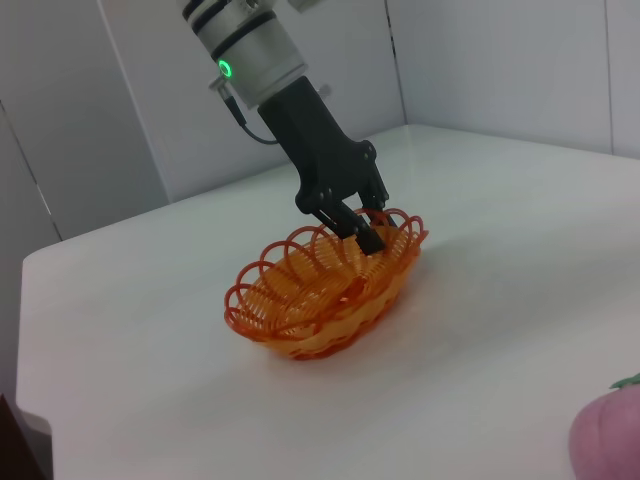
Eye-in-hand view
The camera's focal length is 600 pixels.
Of the spot at pixel 543,247 and the spot at pixel 128,244, the one nearer the lens is the spot at pixel 543,247.
Of the two, the spot at pixel 594,192 and the spot at pixel 55,228, the one nearest the camera is the spot at pixel 594,192.
The distance between the camera and the spot at pixel 527,44 comes out to 68 cm.
Measured from the camera, the spot at pixel 446,365 is 36 cm away.
Measured from the camera, the spot at pixel 340,145 is 43 cm away.
